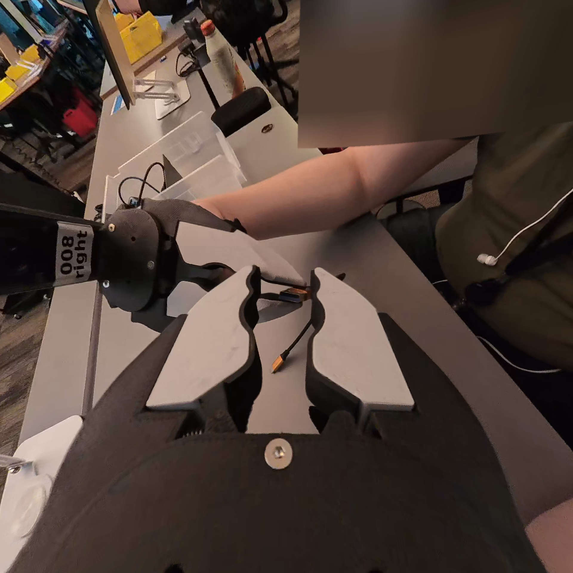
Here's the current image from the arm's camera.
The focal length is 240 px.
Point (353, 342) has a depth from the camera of 0.081 metres.
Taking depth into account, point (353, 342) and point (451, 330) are 0.264 metres apart.
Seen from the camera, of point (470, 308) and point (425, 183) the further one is point (425, 183).
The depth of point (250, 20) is 1.547 metres.
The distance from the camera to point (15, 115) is 3.023 metres.
